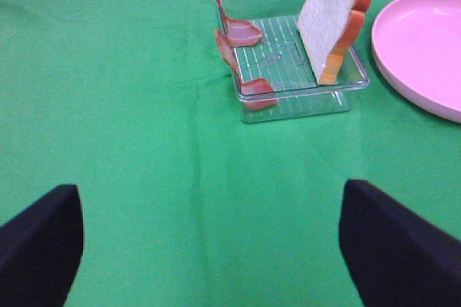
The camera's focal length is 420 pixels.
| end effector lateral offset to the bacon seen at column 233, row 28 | Right by 0.036 m. |
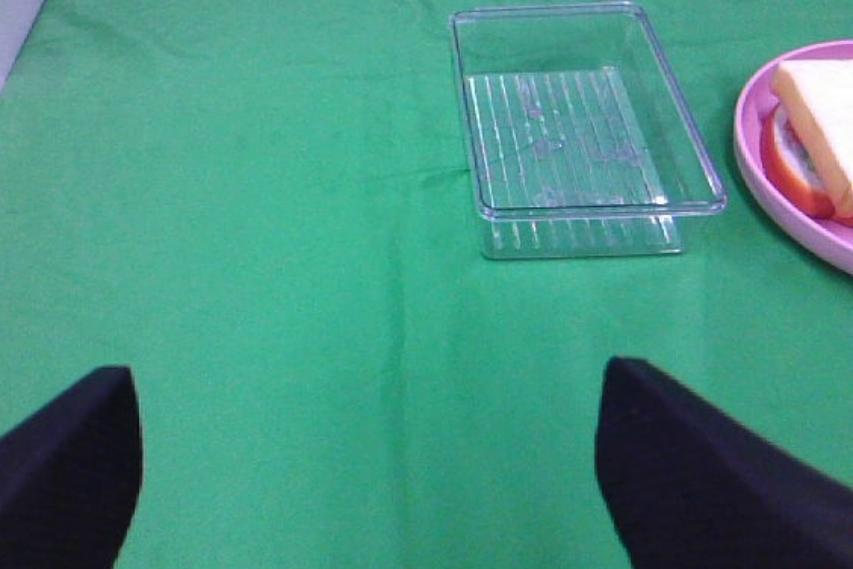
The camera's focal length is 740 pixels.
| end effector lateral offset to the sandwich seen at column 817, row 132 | Right by 0.266 m. |
